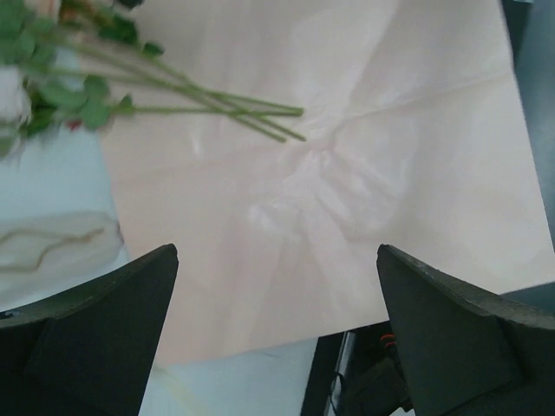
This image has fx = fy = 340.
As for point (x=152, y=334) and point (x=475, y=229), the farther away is point (x=475, y=229).
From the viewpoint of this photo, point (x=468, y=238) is 17.7 in away.
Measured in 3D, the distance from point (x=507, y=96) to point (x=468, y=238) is 7.5 in.
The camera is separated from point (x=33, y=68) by 17.3 in.
